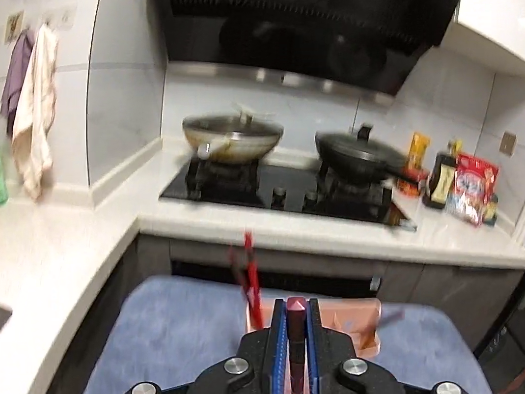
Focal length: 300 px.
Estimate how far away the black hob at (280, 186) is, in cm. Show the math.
Actual size: about 70.8 cm
Edge pixels: (177, 174), (392, 200)
Size in pixels = sqrt((392 - 177)^2 + (200 - 174)^2) = 217 px
Depth = focal length * actual size / size in pixels = 300 * 70.8 / 217 = 97.9 cm
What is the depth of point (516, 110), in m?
0.975
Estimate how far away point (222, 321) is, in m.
0.513
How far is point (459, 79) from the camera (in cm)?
110.4
